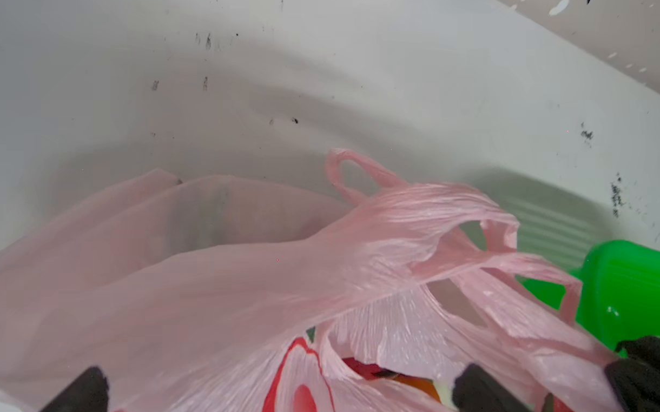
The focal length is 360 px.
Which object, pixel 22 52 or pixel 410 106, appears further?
pixel 410 106

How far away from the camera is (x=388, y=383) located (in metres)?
0.186

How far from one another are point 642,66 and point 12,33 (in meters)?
0.876

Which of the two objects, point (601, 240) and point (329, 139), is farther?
point (601, 240)

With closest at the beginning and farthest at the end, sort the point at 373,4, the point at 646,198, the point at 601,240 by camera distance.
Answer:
the point at 373,4, the point at 601,240, the point at 646,198

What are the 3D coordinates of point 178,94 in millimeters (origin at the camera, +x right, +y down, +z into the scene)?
(-123, -84, 275)

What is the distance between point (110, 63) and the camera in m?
0.251

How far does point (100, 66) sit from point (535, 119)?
51.4 centimetres

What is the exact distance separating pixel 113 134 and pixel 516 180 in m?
0.442

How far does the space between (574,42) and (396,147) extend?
1.422ft

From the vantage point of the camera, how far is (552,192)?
0.504m

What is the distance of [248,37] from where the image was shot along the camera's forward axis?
0.315m

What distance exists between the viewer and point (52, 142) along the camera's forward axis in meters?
0.225

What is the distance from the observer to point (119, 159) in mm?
246

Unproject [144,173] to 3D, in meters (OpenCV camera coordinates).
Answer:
(-0.138, -0.023, 0.254)

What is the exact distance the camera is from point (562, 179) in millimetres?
521

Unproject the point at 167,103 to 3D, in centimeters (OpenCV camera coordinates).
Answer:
(-12.9, -7.6, 26.9)

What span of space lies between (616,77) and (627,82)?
0.030 m

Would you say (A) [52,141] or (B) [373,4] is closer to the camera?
(A) [52,141]

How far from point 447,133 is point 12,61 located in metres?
0.405

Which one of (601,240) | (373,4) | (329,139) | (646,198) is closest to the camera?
(329,139)

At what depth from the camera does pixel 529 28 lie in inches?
21.74

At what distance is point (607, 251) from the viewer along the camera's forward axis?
0.353 m
